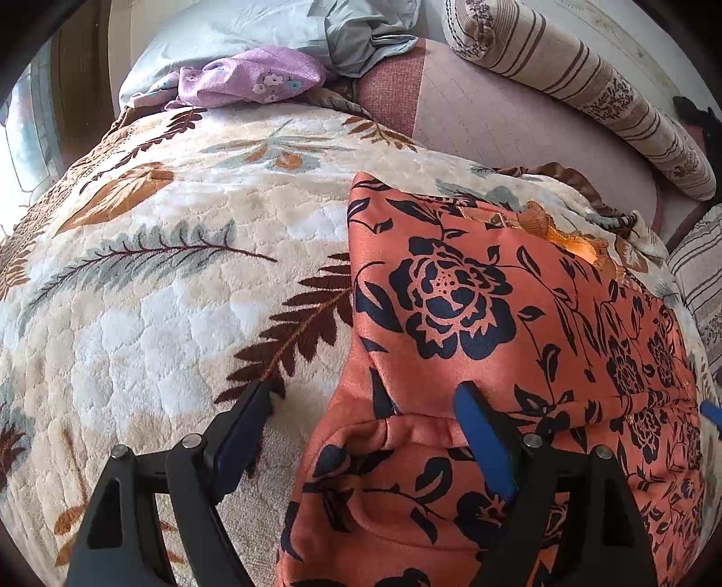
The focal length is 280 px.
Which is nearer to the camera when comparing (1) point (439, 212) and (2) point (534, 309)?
(2) point (534, 309)

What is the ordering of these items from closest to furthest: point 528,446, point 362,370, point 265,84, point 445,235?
point 528,446
point 362,370
point 445,235
point 265,84

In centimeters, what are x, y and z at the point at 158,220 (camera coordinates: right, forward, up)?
(-16.4, 17.3, 7.3)

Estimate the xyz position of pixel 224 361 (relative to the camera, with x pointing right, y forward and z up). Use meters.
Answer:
(-0.066, 0.123, -0.025)

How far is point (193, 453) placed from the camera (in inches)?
2.49

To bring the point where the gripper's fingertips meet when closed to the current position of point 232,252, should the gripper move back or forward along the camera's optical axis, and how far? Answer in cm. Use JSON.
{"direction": "forward", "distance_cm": 3.4}

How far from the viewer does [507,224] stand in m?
0.226

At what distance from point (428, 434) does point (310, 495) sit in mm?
53

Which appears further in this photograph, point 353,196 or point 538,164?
point 538,164

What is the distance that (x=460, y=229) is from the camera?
18.2 cm

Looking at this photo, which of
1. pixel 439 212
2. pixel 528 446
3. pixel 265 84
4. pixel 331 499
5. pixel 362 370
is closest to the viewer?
pixel 528 446

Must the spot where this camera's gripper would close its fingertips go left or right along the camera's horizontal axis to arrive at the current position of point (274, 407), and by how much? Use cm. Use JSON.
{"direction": "left", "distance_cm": 3.9}

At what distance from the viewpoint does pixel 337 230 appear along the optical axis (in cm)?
19.1

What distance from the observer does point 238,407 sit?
0.087 m

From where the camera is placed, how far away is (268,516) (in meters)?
0.086

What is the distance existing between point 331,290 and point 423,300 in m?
0.056

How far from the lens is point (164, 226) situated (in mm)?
170

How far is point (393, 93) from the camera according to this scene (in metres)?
0.329

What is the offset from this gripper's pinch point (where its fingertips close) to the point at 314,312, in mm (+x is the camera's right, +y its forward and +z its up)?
(-24, 19, 34)

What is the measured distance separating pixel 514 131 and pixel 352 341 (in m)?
0.443

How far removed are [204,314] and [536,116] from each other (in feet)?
1.725

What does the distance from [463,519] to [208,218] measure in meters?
0.243

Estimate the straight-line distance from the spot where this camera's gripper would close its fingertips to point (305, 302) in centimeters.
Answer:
5.4

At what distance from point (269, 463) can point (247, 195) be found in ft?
0.637

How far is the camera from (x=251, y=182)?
209 millimetres

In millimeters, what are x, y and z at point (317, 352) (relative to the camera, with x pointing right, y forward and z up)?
(-21, 136, -21)

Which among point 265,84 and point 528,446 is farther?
point 265,84
